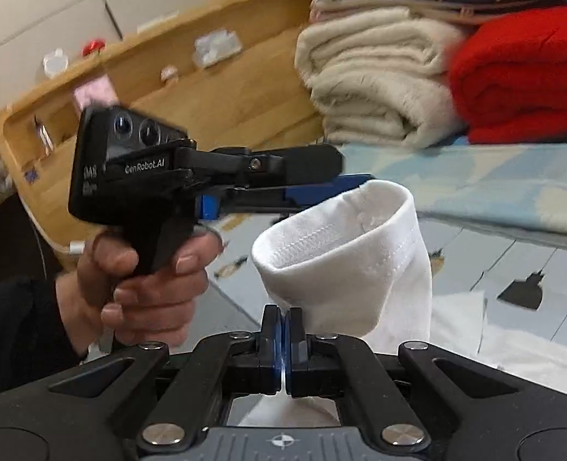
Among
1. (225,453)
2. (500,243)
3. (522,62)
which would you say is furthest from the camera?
(522,62)

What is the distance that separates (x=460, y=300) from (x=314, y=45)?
1019 mm

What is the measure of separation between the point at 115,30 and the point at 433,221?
1.146 meters

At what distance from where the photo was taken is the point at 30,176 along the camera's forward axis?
102.9 cm

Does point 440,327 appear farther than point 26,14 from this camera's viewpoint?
No

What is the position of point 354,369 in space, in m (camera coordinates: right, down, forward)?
(0.015, 0.029, 0.082)

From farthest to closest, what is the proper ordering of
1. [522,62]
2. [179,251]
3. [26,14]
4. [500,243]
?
[26,14], [522,62], [500,243], [179,251]

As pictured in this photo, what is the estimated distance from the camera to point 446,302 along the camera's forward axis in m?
0.470

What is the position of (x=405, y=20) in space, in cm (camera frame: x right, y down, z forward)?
(30.1, -51.5, 86.9)

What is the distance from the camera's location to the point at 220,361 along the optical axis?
0.085m

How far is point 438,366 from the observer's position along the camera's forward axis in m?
0.082

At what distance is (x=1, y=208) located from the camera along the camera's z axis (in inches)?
49.99

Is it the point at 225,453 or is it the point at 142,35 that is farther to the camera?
the point at 142,35

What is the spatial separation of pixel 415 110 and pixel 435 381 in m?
0.908

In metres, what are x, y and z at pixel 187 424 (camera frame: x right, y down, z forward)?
(-0.016, 0.032, 0.060)

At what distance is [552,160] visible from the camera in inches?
23.85

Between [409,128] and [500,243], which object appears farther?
[409,128]

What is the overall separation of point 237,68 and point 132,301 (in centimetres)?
116.5

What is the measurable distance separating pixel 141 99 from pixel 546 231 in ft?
3.709

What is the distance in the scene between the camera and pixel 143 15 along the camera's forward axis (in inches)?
46.34

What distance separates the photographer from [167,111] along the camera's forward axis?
1192 millimetres

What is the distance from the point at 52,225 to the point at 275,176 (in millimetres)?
1112

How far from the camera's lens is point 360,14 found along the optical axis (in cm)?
97.3
